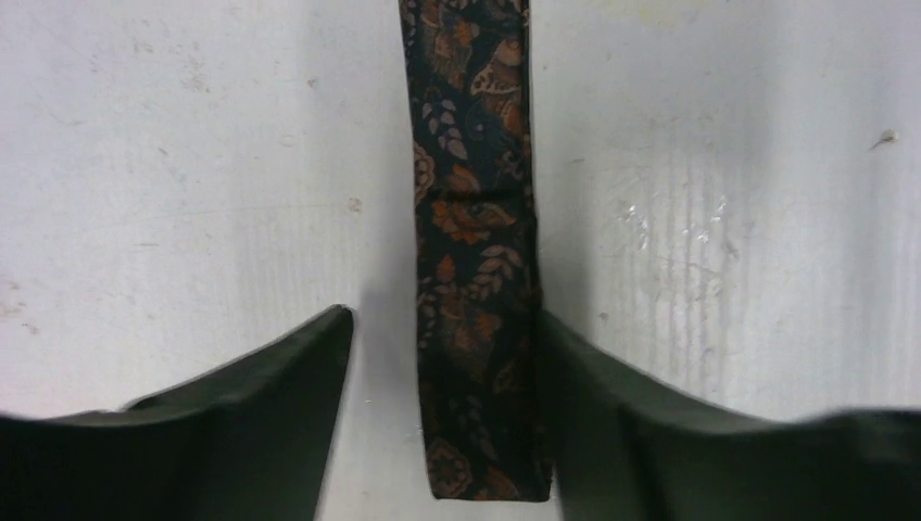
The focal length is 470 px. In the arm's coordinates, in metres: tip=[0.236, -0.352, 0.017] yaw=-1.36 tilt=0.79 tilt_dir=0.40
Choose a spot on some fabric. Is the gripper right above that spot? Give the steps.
Fabric: pixel (465, 35)
Where the gripper would land: (441, 319)
Gap right in the picture ≈ 0.009 m
Gap up in the picture ≈ 0.083 m
Picture right, in the arm's axes = (cos(yaw), sin(yaw)) = (cos(-1.36), sin(-1.36)) = (0.209, -0.978)
Picture up, in the arm's axes = (-sin(yaw), cos(yaw)) = (0.978, 0.209)
Move = gap right * picture right + gap up * picture up = 0.009 * (0.209, -0.978) + 0.083 * (0.978, 0.209) = (0.083, 0.009) m
Target = tip + move = (0.236, -0.352) + (0.083, 0.009) = (0.319, -0.343) m
Length of the move = sqrt(0.083^2 + 0.009^2) = 0.083 m
Lined up (within 0.02 m)? 0.083 >= 0.02, so no
